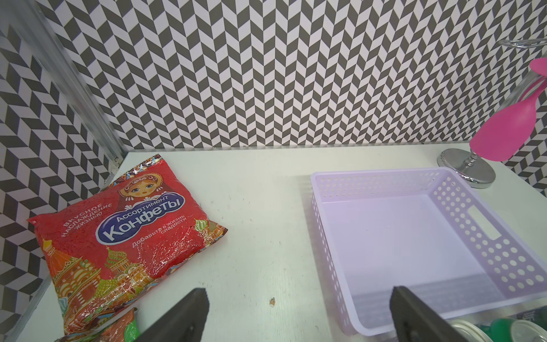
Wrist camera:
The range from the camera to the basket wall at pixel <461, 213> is 42.0 cm.
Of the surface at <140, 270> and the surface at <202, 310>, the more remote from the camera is the surface at <140, 270>.
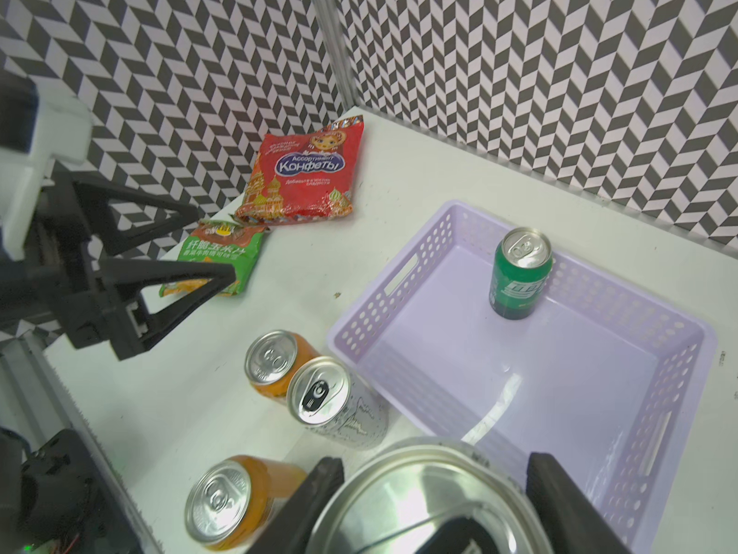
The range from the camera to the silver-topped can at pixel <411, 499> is 6.6 cm.
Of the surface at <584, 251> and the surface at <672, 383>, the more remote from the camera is the surface at <584, 251>.
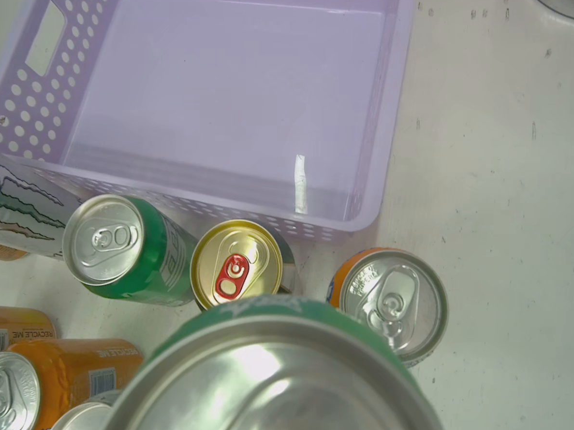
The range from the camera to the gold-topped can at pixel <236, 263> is 18.0 cm.
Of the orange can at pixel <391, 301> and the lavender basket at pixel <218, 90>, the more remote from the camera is the lavender basket.
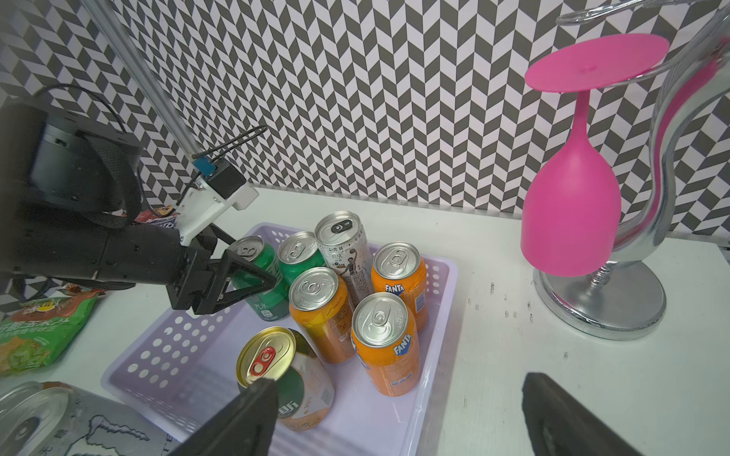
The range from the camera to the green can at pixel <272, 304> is 36.4 cm.
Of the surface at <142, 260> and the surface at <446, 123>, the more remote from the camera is the surface at <446, 123>.
